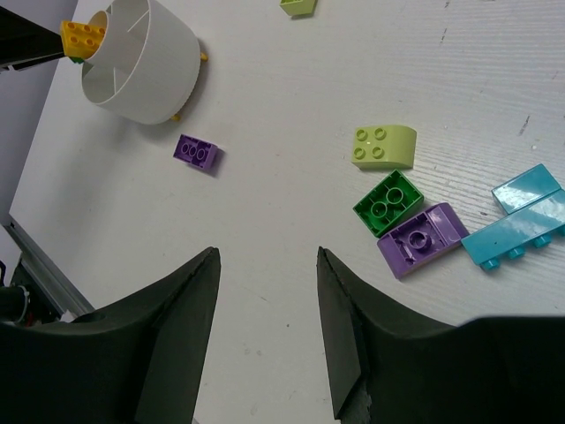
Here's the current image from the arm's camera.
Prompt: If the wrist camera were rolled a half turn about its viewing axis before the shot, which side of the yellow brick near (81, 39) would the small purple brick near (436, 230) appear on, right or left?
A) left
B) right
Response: A) left

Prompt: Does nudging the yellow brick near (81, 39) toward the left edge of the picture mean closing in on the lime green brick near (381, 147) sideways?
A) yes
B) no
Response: B) no

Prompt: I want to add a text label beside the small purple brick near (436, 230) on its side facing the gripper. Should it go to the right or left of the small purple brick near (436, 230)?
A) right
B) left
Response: B) left

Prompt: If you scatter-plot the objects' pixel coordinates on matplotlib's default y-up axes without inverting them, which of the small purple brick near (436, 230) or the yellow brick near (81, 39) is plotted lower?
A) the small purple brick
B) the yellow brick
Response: B) the yellow brick

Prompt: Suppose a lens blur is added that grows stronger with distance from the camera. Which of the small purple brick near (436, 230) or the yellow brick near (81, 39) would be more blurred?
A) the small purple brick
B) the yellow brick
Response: B) the yellow brick

